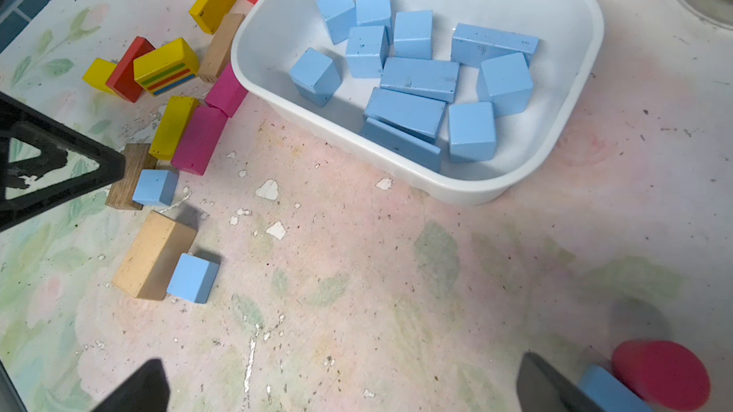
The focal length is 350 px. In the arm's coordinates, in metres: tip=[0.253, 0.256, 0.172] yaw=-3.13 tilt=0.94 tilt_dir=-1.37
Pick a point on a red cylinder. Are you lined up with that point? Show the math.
Red cylinder: at (661, 373)
Going straight down, the gripper lands at: (395, 361)
Offset right in the picture ≈ 0.136 m
Offset up in the picture ≈ -0.003 m
Picture right, in the arm's axes = (cos(yaw), sin(yaw)) = (cos(-3.13), sin(-3.13)) = (-1.000, -0.012)
Picture up, in the arm's axes = (-sin(yaw), cos(yaw)) = (0.012, -1.000)
Move = offset right × picture right + offset up × picture up = 0.136 × (-1.000, -0.012) + (-0.003) × (0.012, -1.000) = (-0.136, 0.001) m
Target = tip + move = (0.253, 0.256) + (-0.136, 0.001) = (0.117, 0.257) m
Length of the move = √((-0.136)² + 0.001²) = 0.136 m
Lined up (within 0.02 m)? 0.136 ≥ 0.02, so no
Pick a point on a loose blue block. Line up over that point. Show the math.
Loose blue block: at (614, 398)
Going straight down, the gripper lands at: (395, 361)
Offset right in the picture ≈ 0.118 m
Offset up in the picture ≈ -0.014 m
Picture right, in the arm's axes = (cos(yaw), sin(yaw)) = (cos(-3.13), sin(-3.13)) = (-1.000, -0.012)
Picture up, in the arm's axes = (-sin(yaw), cos(yaw)) = (0.012, -1.000)
Move = offset right × picture right + offset up × picture up = 0.118 × (-1.000, -0.012) + (-0.014) × (0.012, -1.000) = (-0.118, 0.013) m
Target = tip + move = (0.253, 0.256) + (-0.118, 0.013) = (0.135, 0.269) m
Length of the move = √((-0.118)² + 0.013²) = 0.119 m
Lined up already (within 0.02 m)? 0.119 ≥ 0.02, so no
